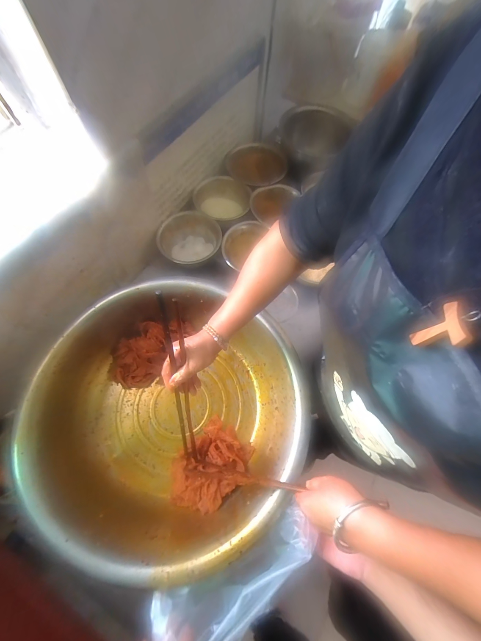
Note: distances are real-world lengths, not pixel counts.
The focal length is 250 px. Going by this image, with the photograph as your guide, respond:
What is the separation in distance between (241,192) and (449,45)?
2.575ft

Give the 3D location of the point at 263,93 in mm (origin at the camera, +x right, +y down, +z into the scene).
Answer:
(80, -775, 869)

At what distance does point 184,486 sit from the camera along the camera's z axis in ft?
1.852

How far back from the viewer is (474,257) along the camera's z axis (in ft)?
0.512

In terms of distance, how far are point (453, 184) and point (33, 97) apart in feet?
2.163

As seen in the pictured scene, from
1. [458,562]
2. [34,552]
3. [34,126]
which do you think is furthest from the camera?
[34,552]

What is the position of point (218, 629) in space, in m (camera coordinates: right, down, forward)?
(-0.031, 0.439, 0.362)

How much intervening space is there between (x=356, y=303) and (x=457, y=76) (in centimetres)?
16.1

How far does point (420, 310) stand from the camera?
18.1 cm

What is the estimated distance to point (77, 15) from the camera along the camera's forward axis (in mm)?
374

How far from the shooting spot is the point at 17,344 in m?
0.545

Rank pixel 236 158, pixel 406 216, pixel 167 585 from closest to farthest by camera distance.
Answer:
1. pixel 406 216
2. pixel 167 585
3. pixel 236 158

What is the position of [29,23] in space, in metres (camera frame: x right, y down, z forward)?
(-0.286, -0.404, 0.346)

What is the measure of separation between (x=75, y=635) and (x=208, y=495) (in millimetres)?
315

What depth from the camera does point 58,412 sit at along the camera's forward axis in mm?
536

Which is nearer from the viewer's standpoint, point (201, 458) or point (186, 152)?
point (201, 458)

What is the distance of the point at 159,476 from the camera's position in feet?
1.956

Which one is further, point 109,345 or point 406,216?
point 109,345

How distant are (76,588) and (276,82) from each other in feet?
4.920

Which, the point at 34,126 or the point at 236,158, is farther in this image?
the point at 236,158

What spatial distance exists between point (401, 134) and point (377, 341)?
0.511 feet

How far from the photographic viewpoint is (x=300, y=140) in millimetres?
885

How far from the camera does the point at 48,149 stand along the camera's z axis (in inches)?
22.19
